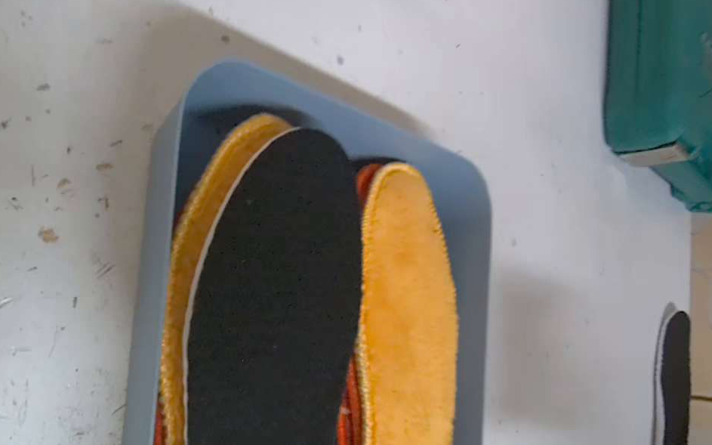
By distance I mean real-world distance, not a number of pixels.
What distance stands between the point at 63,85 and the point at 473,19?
0.922ft

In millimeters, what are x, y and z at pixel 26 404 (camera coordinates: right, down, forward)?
(-114, 59, 151)

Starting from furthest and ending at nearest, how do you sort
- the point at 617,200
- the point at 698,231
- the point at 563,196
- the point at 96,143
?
1. the point at 698,231
2. the point at 617,200
3. the point at 563,196
4. the point at 96,143

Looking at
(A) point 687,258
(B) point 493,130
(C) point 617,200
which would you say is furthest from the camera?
(A) point 687,258

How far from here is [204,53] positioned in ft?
0.717

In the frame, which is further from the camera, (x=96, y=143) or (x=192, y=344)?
(x=96, y=143)

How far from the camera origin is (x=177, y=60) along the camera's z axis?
209 millimetres

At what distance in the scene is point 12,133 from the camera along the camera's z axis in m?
0.159

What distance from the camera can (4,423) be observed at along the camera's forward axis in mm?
146

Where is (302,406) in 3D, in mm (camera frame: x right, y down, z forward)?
(-22, 68, 193)

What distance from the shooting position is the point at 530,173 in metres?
0.414

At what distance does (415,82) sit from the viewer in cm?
32.3

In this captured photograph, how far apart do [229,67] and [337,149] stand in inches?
2.20

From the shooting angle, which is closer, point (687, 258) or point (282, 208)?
point (282, 208)

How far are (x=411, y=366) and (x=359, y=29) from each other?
0.170 meters

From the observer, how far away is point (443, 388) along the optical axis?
0.265m

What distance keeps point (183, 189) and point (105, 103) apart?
0.042 m

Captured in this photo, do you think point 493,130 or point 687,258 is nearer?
point 493,130

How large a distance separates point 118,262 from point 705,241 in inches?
29.37

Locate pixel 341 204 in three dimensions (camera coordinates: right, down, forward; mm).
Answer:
(-8, -6, 216)

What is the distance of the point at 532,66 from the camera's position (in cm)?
42.9

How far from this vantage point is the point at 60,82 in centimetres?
17.2

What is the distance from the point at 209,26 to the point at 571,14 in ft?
1.184
